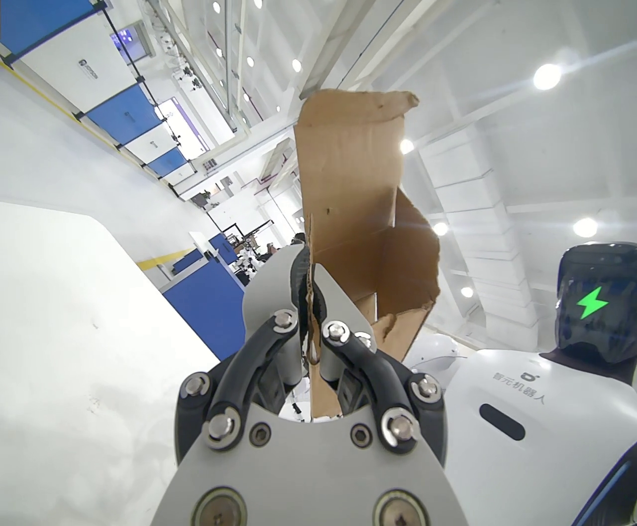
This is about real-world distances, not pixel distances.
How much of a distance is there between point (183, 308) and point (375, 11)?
4.649m

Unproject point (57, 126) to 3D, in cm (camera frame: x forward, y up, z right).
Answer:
(225.0, 149.3, -265.6)

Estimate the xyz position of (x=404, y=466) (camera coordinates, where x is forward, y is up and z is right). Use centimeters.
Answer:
(5.2, -4.5, 2.1)

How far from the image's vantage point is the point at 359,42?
143.43 inches

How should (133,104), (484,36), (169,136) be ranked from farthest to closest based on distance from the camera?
1. (169,136)
2. (133,104)
3. (484,36)

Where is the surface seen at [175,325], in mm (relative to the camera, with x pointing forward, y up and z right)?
(594, -142, -340)

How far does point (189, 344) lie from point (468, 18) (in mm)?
4280

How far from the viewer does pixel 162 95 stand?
5445mm

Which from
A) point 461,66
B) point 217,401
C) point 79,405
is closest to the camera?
point 217,401

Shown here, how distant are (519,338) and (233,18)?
841.0cm

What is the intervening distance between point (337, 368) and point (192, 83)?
797.5cm

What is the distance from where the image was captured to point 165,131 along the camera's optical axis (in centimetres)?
434.0

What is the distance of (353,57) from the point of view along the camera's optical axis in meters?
3.905

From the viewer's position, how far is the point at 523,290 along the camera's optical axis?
3.954 meters

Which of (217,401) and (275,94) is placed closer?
(217,401)

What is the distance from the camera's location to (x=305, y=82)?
4.557 m

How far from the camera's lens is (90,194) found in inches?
84.74

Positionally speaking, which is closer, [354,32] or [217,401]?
[217,401]

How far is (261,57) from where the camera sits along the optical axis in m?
5.051

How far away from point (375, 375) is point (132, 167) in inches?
220.41

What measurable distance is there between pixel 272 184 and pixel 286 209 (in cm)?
83.7

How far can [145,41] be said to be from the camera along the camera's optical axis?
453.2cm

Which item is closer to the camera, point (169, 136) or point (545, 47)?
point (545, 47)
